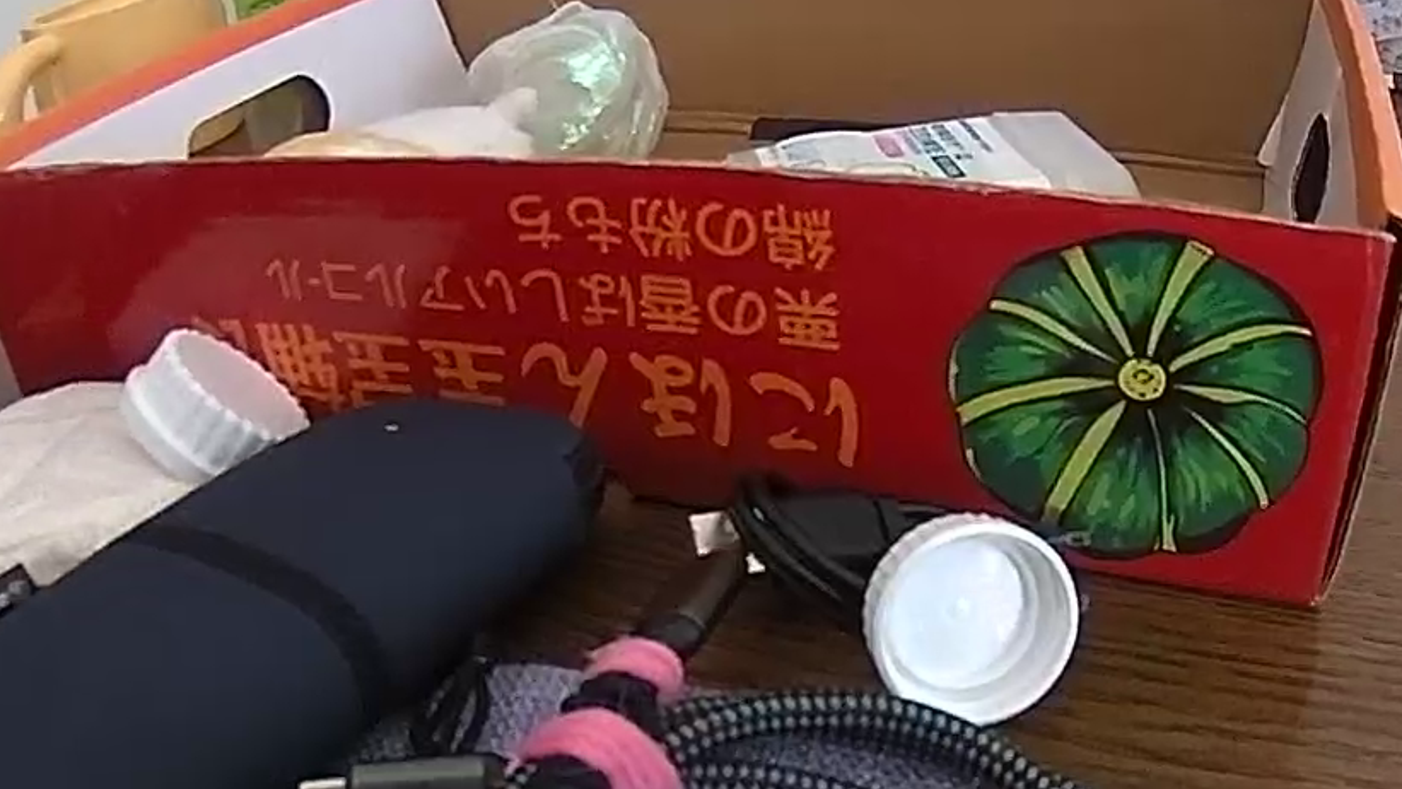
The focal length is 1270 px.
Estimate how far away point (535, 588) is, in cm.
22.7
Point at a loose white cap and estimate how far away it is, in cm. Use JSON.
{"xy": [972, 617], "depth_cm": 18.9}
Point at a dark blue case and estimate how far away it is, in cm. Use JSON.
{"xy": [204, 665], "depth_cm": 15.7}
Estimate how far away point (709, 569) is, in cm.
20.4
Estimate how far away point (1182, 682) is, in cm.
20.2
